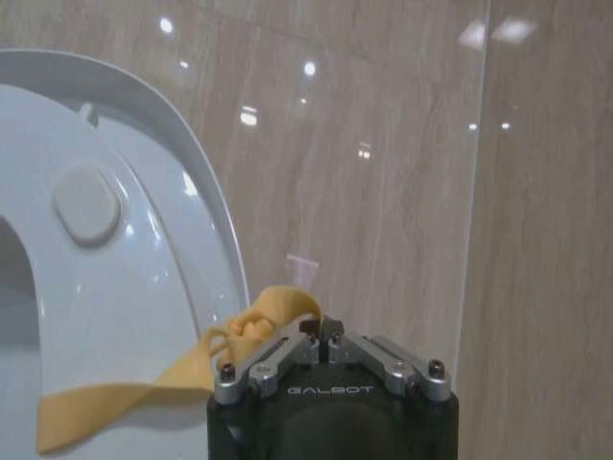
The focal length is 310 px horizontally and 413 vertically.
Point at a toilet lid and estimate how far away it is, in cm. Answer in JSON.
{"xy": [113, 206], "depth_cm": 17.1}
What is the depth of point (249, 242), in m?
0.40
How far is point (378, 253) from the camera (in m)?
0.43
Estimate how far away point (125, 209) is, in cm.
17.4
